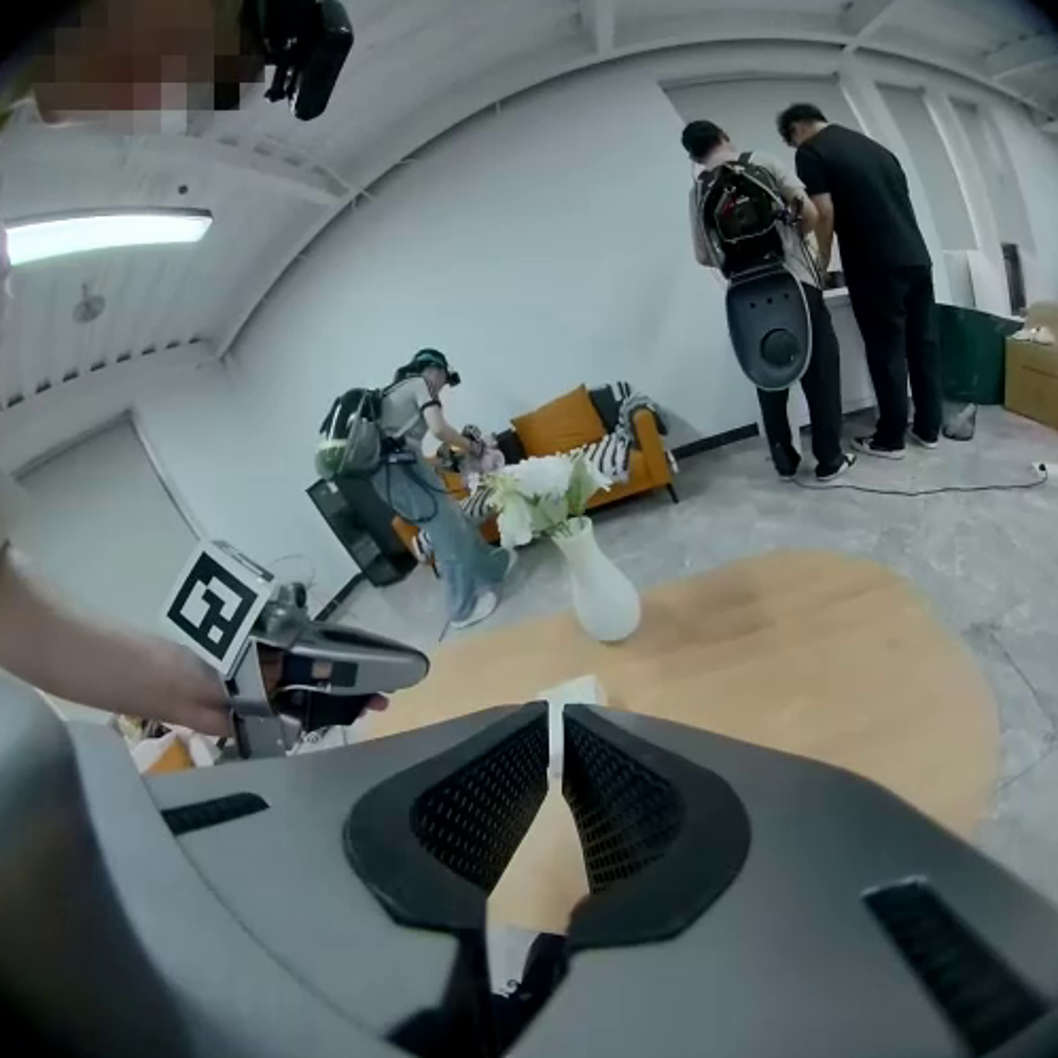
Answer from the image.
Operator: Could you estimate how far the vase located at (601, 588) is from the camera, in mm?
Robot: ~449 millimeters
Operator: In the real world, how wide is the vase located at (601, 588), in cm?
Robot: ~7.7 centimeters
